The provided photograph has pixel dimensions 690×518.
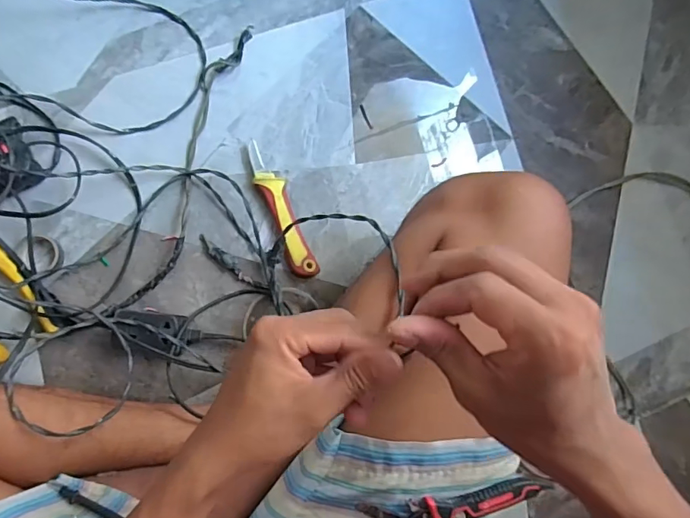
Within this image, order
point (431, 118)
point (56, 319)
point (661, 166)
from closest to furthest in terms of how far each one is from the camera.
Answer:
1. point (56, 319)
2. point (431, 118)
3. point (661, 166)

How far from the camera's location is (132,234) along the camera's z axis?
50.6 centimetres

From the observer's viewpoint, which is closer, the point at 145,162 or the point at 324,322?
the point at 324,322

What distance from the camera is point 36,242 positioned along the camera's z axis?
0.471 m

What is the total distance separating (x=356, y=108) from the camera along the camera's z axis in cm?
59.7

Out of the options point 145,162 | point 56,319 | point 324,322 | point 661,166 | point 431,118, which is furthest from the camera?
point 661,166

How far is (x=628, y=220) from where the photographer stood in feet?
2.170

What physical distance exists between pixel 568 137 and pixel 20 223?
662 mm

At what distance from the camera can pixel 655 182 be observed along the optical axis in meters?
0.679

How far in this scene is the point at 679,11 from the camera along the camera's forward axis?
0.717 m

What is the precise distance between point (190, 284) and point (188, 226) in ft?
0.217

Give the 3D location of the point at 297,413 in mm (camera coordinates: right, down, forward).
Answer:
(-27, 84, 251)

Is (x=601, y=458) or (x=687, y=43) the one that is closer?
(x=601, y=458)

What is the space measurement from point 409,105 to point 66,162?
1.338 ft

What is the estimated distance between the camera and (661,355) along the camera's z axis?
2.124 feet

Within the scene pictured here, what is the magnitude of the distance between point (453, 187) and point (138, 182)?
337mm

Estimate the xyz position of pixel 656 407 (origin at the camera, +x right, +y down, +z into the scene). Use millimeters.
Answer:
(378, 187, 638)

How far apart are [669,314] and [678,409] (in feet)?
0.385

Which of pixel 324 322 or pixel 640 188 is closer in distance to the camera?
pixel 324 322

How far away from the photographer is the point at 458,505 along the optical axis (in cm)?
38.1

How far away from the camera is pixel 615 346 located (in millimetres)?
635

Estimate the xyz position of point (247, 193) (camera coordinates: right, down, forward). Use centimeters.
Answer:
(-11.8, -7.5, 54.7)

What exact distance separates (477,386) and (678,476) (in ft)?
1.826
